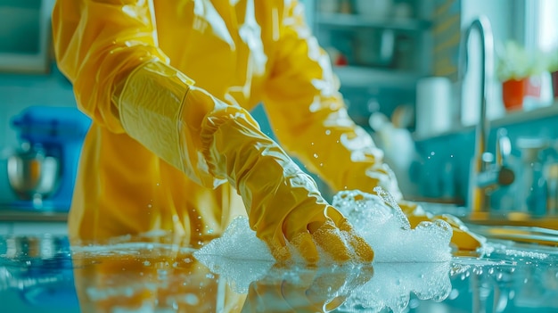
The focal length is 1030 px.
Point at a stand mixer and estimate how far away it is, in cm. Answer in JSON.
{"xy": [46, 156], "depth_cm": 342.1}
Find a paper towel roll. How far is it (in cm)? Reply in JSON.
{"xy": [433, 105], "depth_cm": 367.3}
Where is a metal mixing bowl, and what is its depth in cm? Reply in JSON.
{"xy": [33, 174], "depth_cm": 337.4}
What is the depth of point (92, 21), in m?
1.93
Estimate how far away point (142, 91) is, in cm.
183.0
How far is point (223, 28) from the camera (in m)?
2.08
